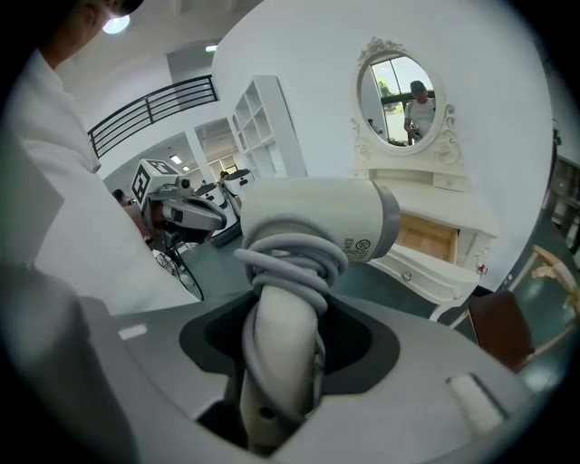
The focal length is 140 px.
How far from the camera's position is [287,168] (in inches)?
53.44

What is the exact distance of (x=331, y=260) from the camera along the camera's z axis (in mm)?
78

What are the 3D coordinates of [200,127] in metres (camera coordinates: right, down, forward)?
(-2.086, -2.351, 2.392)

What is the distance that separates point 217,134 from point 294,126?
3874mm

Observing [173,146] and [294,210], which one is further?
[173,146]

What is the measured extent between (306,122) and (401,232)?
1220mm

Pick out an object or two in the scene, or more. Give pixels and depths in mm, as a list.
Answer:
- hair dryer [316,226]: 80 mm

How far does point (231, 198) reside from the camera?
247.5 centimetres

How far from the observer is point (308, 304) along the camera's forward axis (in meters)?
0.069

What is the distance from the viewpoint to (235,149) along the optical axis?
475.6 centimetres

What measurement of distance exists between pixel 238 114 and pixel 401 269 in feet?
7.388

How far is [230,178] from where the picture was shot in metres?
2.326

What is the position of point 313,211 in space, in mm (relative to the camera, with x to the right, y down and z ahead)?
(15, -12, 91)

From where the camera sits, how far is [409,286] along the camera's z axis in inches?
12.91

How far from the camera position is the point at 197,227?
18.6 cm

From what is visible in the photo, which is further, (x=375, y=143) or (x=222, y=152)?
(x=222, y=152)

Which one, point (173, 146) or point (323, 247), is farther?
point (173, 146)

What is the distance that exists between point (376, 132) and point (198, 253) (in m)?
3.198
